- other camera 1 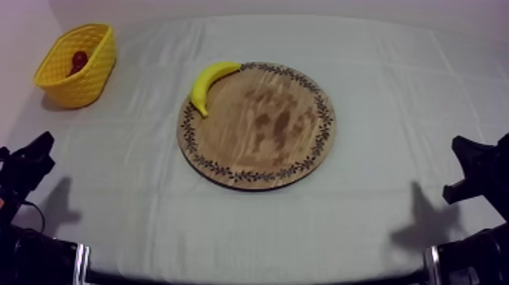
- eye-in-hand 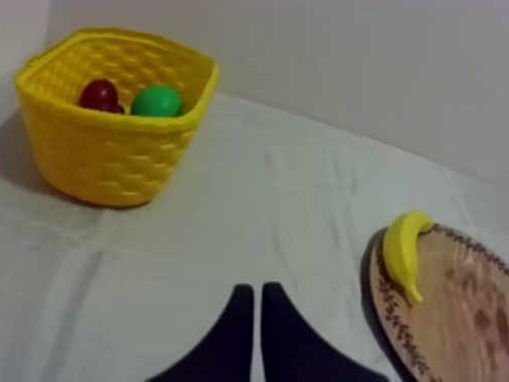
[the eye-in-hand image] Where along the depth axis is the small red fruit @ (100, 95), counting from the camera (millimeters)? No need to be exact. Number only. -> 406
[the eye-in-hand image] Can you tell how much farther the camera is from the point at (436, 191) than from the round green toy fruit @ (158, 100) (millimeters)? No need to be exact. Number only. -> 176
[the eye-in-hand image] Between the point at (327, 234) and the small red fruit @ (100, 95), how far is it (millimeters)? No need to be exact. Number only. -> 296
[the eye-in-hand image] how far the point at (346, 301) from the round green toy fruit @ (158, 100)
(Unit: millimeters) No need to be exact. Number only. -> 276
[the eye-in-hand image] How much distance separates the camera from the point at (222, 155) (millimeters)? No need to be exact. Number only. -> 493
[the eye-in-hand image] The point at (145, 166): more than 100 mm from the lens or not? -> Yep.
